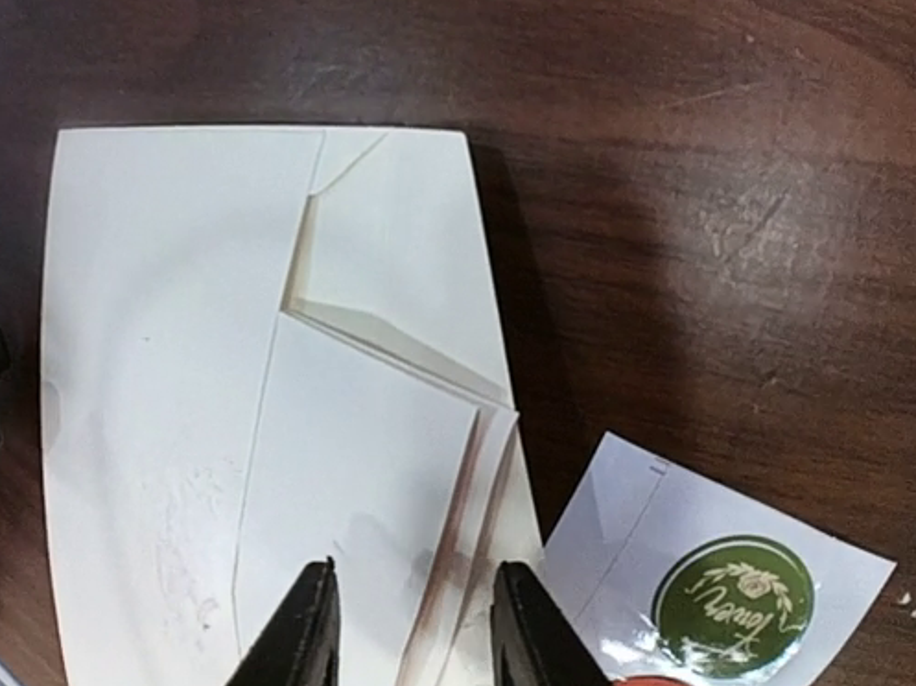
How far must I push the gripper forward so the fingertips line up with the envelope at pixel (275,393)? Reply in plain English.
To be level with the envelope at pixel (275,393), the gripper must still advance 4.6cm.
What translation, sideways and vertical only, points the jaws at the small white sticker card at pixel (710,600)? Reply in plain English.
Before approaching the small white sticker card at pixel (710,600), the arm must first move 5.7cm right and 1.2cm down.
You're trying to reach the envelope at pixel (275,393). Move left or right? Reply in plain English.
In the photo, the envelope at pixel (275,393) is found to the left of the gripper.
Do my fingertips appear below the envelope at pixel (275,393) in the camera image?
Yes.
